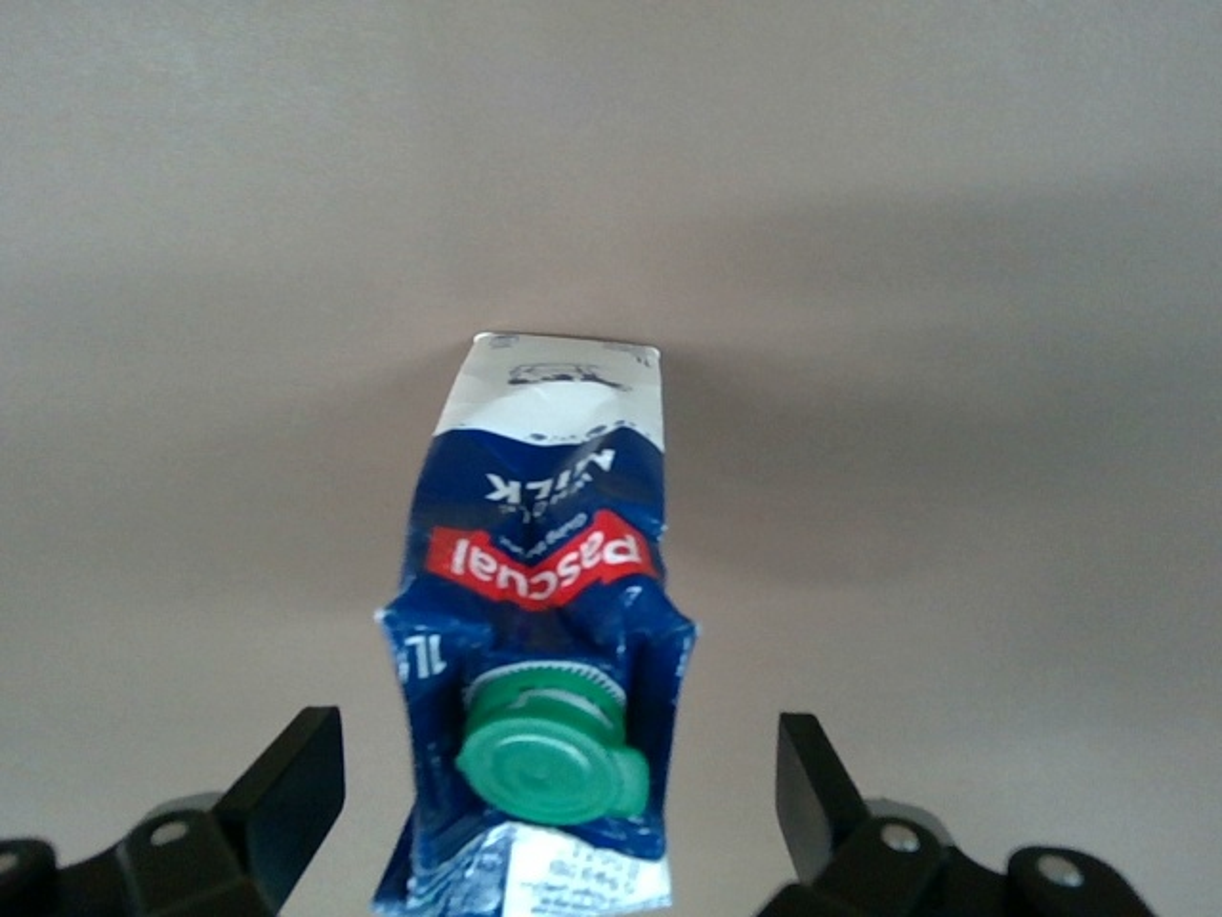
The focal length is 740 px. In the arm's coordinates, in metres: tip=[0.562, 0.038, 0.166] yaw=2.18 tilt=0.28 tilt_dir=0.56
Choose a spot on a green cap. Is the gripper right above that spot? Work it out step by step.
Green cap: at (545, 755)
Spot straight below the gripper: (567, 730)
Gap right in the image ≈ -0.002 m
Gap up in the image ≈ 0.021 m (measured in the arm's xy plane; from this camera angle, the point appears below the landing spot)
Image right, in the arm's axes = (cos(yaw), sin(yaw)) = (cos(2.18), sin(2.18)) = (-0.572, 0.820)
Image up, in the arm's axes = (-sin(yaw), cos(yaw)) = (-0.820, -0.572)
Move = gap right × image right + gap up × image up = -0.002 × (-0.572, 0.820) + 0.021 × (-0.820, -0.572) = (-0.016, -0.014) m
Goal = tip + move = (0.562, 0.038) + (-0.016, -0.014) = (0.546, 0.024) m
Length of the move = √((-0.016)² + (-0.014)²) = 0.021 m
Lined up (within 0.02 m)? 0.021 ≥ 0.02, so no
